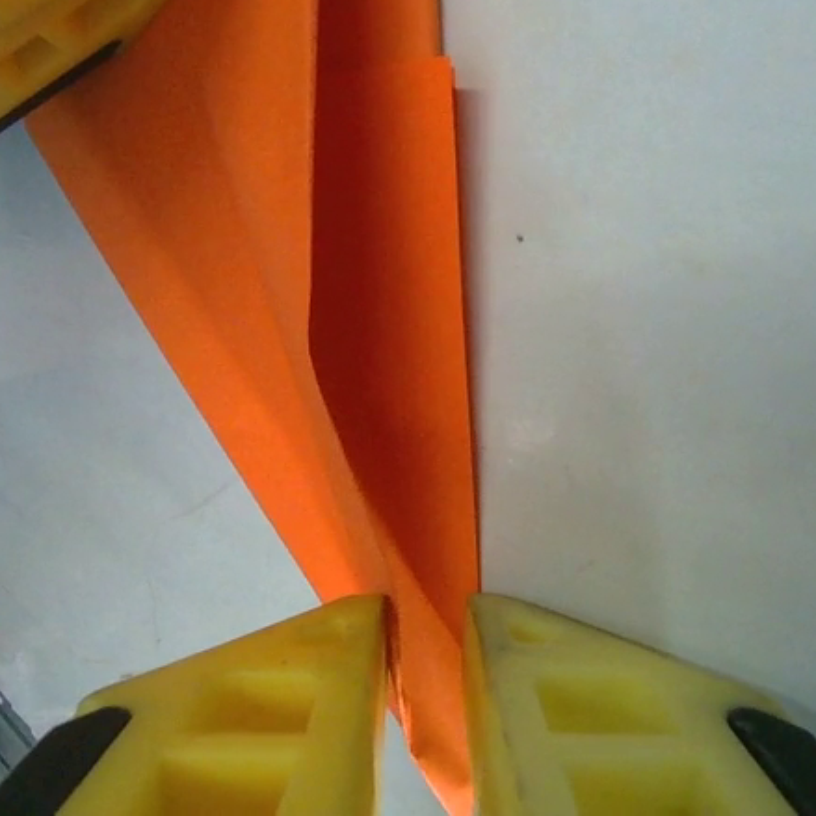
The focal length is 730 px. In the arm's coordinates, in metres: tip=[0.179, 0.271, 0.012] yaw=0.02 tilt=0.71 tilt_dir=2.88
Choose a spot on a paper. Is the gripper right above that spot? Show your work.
Paper: at (380, 315)
Where the gripper would land: (435, 628)
Offset right in the picture: about -0.008 m
Offset up in the picture: about 0.040 m
Picture right, in the arm's axes = (cos(yaw), sin(yaw)) = (cos(0.02), sin(0.02)) = (1.000, 0.020)
Picture up, in the arm's axes = (-sin(yaw), cos(yaw)) = (-0.020, 1.000)
Move = offset right * picture right + offset up * picture up = -0.008 * (1.000, 0.020) + 0.040 * (-0.020, 1.000) = (-0.009, 0.040) m
New position = tip + move = (0.179, 0.271) + (-0.009, 0.040) = (0.170, 0.311) m
Length of the move = sqrt((-0.009)^2 + 0.040^2) = 0.041 m
Lined up (within 0.02 m)? 0.041 >= 0.02, so no
